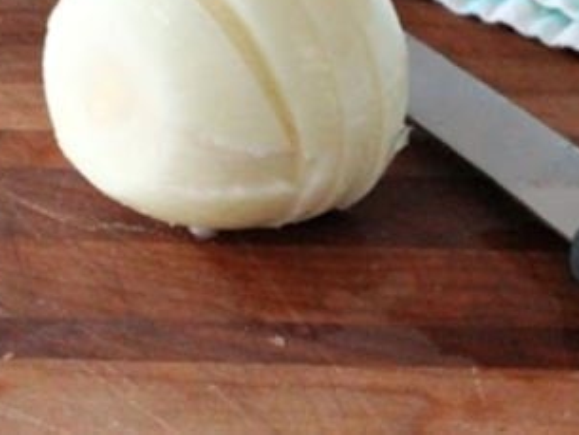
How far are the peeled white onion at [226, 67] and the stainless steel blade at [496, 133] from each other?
roughly 80 mm
